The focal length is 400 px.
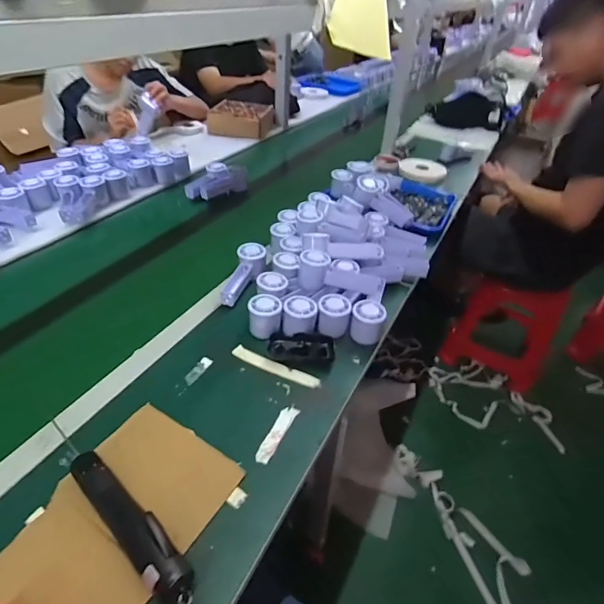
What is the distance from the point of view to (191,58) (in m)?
1.980

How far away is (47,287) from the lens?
1189 mm

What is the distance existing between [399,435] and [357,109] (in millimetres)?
1316

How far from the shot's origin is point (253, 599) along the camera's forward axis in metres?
0.532

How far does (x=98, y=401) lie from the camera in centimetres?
56.2

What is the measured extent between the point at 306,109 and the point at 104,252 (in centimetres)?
101.1

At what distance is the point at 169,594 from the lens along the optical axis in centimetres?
37.1

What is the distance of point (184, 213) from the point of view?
43.56 inches

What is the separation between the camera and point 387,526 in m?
1.141

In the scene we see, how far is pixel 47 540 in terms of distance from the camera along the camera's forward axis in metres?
0.433

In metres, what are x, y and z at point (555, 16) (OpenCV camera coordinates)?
(0.668, -0.753, 1.049)

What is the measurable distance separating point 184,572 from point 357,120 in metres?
1.709

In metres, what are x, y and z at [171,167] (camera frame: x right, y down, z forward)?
(-0.367, -0.380, 1.116)

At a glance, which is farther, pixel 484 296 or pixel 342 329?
pixel 484 296

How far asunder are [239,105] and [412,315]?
3.580 ft

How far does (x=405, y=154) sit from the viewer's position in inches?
55.64

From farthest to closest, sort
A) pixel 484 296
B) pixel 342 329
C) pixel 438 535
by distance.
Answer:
pixel 484 296
pixel 438 535
pixel 342 329

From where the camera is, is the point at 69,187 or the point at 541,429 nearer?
the point at 69,187

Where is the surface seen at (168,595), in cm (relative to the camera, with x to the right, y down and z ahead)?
(-12.6, 27.7, 37.1)

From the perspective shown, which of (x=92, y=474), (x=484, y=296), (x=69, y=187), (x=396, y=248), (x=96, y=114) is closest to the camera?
(x=92, y=474)

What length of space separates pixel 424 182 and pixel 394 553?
1106mm

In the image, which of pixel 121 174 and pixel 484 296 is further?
pixel 484 296

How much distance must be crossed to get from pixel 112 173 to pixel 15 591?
898 millimetres
